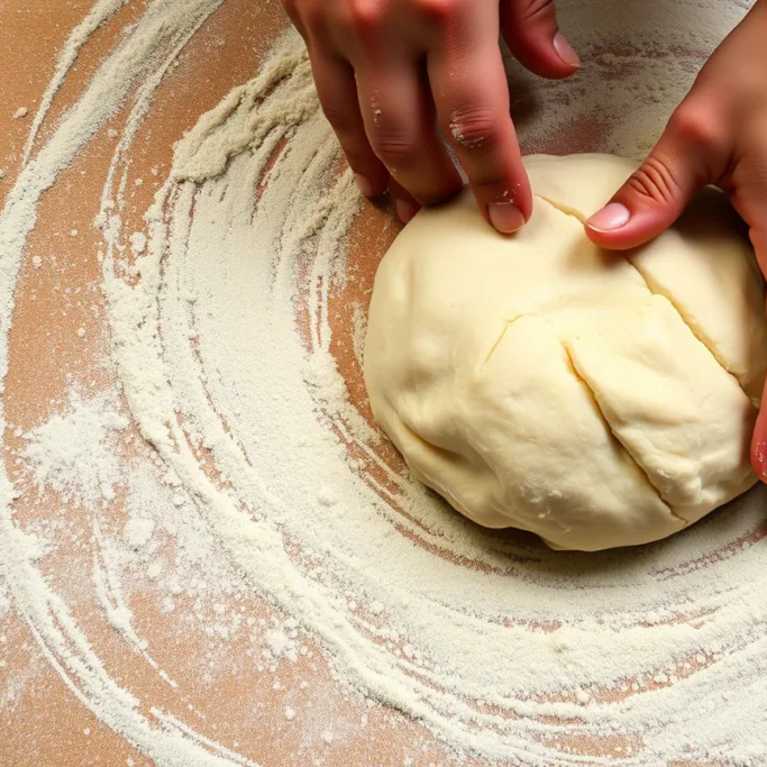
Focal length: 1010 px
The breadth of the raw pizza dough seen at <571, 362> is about 14.8 centimeters.
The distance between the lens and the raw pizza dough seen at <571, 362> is 36.5 centimeters.
